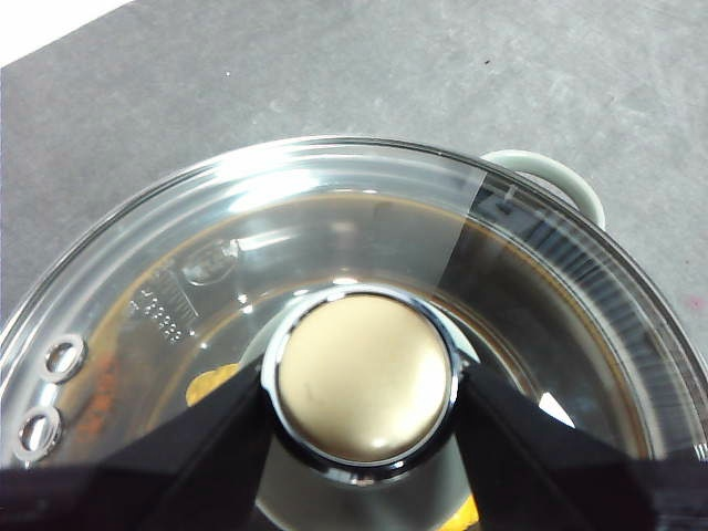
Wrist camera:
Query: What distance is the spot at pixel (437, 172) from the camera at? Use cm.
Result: 21.6 centimetres
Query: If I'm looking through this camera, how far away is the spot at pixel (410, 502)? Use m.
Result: 0.131 metres
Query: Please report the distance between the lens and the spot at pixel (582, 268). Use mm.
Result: 198 millimetres
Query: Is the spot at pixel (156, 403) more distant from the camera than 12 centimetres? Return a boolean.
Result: true
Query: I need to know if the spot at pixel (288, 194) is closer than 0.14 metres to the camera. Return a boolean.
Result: false
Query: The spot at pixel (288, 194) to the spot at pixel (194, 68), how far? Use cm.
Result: 27.7 centimetres
